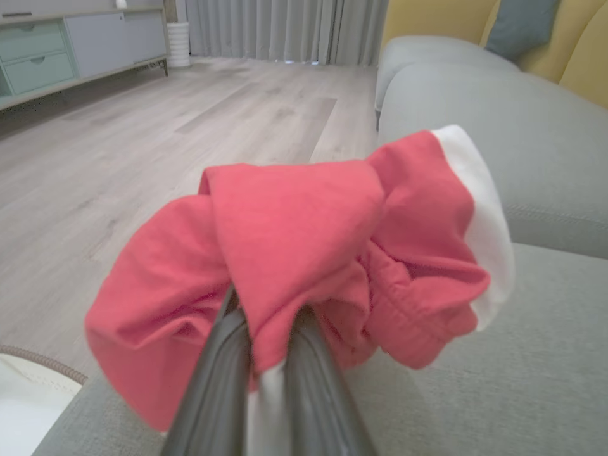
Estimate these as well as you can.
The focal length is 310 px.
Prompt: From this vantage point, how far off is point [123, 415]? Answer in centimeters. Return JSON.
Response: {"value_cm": 16.3}

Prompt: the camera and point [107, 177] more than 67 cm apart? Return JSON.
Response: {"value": true}

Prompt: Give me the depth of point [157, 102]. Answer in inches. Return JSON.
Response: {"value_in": 75.3}

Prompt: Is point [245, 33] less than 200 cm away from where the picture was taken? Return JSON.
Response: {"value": false}

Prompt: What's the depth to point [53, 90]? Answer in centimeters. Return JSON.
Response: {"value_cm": 156.1}

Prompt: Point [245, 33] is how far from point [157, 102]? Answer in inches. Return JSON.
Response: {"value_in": 74.8}

